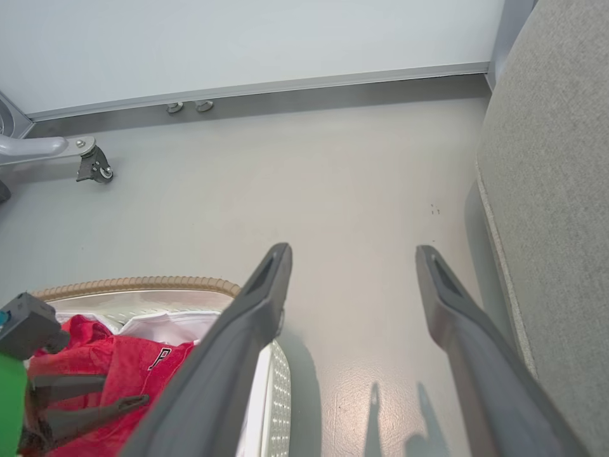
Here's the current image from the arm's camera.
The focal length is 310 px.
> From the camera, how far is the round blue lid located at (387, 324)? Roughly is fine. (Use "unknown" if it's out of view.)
unknown
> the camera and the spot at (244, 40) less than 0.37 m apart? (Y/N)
N
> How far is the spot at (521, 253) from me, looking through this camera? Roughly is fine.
0.23 m
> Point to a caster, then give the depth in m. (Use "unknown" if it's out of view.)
(89, 162), 0.60 m
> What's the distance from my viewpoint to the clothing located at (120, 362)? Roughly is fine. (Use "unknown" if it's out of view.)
0.31 m
